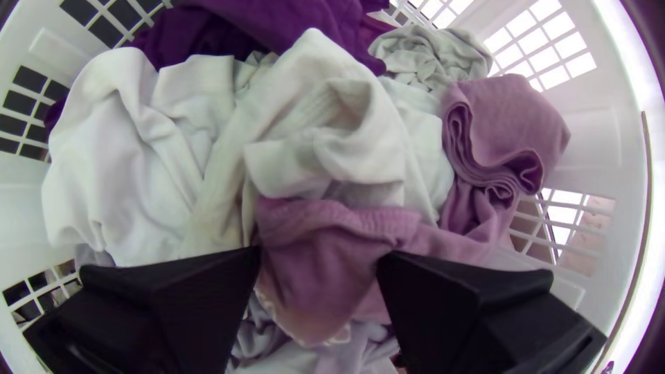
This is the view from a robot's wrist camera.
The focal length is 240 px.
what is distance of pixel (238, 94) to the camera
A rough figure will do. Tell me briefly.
The depth at pixel (238, 94) is 14 centimetres.
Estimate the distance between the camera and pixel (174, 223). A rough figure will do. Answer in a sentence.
From where the picture was taken, pixel (174, 223) is about 13 centimetres away.
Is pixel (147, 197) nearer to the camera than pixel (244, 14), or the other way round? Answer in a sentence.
Of pixel (244, 14) and pixel (147, 197), the one in front from the camera's view is pixel (244, 14).
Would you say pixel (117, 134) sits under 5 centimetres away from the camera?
no
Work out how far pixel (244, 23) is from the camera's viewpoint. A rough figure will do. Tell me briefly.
The depth at pixel (244, 23) is 11 centimetres.
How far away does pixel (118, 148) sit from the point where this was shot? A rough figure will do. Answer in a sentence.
In this image, the depth of pixel (118, 148) is roughly 11 centimetres.
